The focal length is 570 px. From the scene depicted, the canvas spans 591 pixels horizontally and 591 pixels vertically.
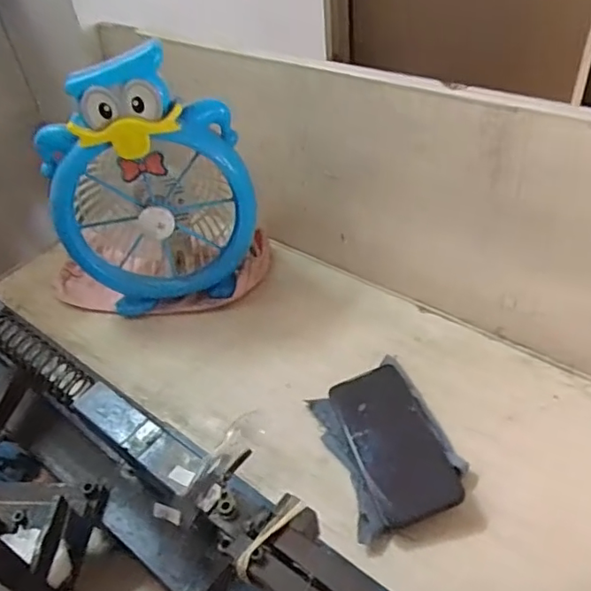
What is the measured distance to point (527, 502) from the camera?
50.5 centimetres

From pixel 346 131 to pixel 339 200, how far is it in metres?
0.097

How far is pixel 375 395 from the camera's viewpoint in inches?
22.79

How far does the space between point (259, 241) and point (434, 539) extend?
0.427 m

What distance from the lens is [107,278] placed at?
2.293 feet

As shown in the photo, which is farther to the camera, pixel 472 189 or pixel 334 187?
pixel 334 187

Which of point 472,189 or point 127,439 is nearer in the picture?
point 127,439

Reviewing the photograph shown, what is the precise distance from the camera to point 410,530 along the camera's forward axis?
499mm

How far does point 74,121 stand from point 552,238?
47.7 centimetres

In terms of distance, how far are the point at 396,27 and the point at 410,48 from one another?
69 mm

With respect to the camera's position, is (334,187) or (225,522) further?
(334,187)

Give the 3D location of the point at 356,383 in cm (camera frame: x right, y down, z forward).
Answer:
(6.4, 9.3, 59.6)

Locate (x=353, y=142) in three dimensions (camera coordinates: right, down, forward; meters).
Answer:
(0.064, -0.168, 0.625)

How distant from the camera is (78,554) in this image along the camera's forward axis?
453 millimetres

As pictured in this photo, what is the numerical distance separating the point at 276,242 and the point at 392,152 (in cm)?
22.5

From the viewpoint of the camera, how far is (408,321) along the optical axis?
0.677 m

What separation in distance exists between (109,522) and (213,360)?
8.69 inches

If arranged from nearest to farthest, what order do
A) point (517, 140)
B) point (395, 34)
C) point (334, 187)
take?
point (517, 140)
point (334, 187)
point (395, 34)

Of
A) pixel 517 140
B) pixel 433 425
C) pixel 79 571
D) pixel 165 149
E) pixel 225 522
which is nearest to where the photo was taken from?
pixel 225 522

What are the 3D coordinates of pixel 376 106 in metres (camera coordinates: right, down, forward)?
(0.081, -0.190, 0.569)

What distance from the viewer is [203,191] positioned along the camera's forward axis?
759 mm

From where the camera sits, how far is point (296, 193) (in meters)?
0.717

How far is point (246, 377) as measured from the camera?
64.2cm
